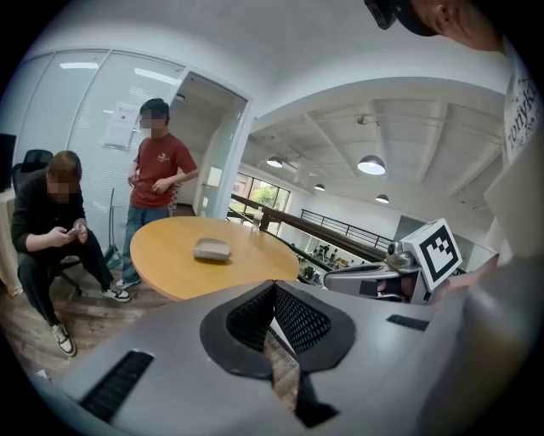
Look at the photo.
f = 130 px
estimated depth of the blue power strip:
Not found.
camera-to-point at <364, 233> distance:
496 cm.
case position in the image:
<211, 249>
distance from the point at <269, 108> to the point at <242, 184>:
401 cm.
